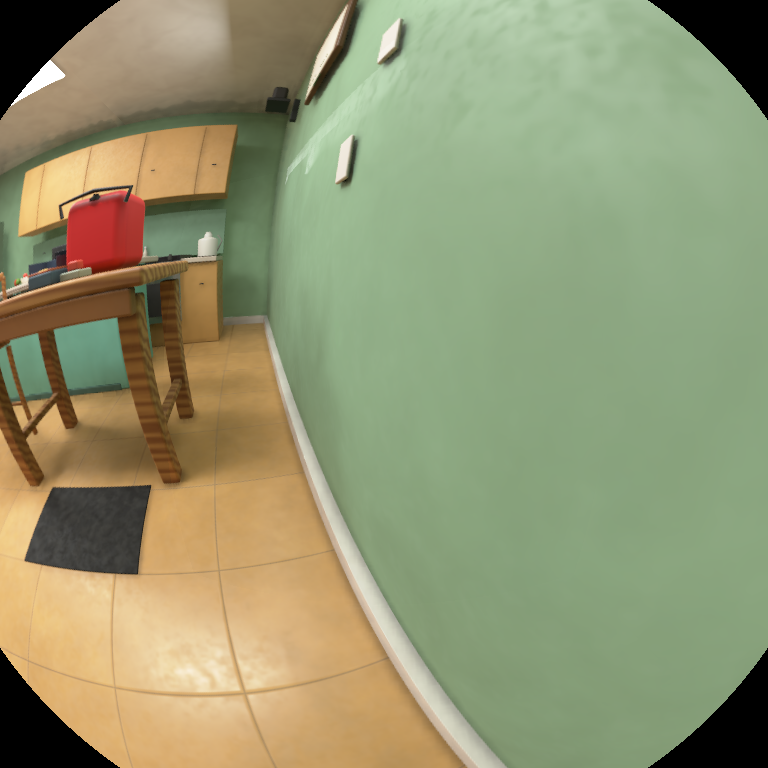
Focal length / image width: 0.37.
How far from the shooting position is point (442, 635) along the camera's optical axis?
0.374 meters

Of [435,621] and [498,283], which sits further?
[435,621]

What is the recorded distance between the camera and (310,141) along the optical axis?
100.6cm

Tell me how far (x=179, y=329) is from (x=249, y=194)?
260.6cm

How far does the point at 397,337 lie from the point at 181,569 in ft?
3.233

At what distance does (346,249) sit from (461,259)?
414mm

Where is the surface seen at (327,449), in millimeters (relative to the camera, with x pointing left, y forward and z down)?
(194, 936, 225)

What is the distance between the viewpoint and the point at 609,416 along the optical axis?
0.165 m

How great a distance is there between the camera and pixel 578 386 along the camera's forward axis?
19.0cm

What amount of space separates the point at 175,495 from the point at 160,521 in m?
0.149

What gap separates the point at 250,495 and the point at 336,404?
0.605 metres

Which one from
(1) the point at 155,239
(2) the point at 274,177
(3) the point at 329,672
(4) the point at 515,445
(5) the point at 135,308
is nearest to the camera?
(4) the point at 515,445

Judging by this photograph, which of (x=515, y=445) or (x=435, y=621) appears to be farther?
(x=435, y=621)

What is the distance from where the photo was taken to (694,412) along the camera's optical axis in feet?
0.332

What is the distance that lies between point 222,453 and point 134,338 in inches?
27.94

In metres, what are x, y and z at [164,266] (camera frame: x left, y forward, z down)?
(0.823, 0.762, -0.441)

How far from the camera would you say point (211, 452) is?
1.163 meters

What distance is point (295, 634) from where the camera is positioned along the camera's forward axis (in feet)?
1.759

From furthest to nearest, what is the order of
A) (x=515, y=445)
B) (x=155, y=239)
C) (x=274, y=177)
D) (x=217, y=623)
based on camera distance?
1. (x=274, y=177)
2. (x=155, y=239)
3. (x=217, y=623)
4. (x=515, y=445)

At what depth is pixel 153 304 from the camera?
2048 mm

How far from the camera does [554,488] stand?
0.693 feet

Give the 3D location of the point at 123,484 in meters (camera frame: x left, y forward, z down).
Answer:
(1.167, 0.814, 0.450)

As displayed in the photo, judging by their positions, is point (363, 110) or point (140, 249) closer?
point (363, 110)
